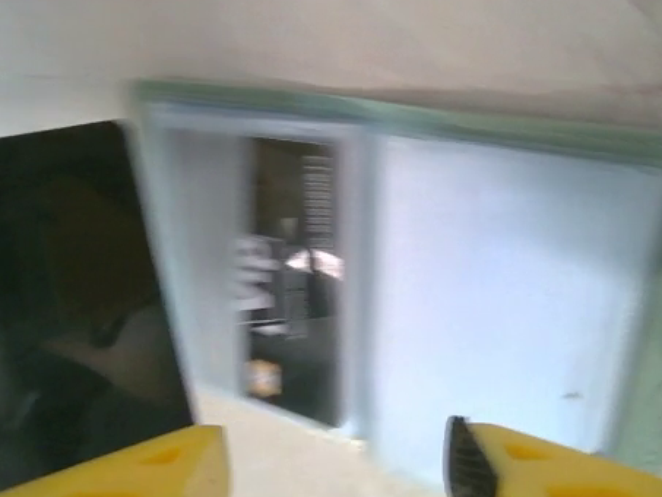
| Camera frame vertical offset sign from the tool axis for the dark credit card at (18, 279) | Up. |
| sideways alignment to the dark credit card at (18, 279) | Left: 7 cm. |
| depth reading for the dark credit card at (18, 279) | 12 cm. |
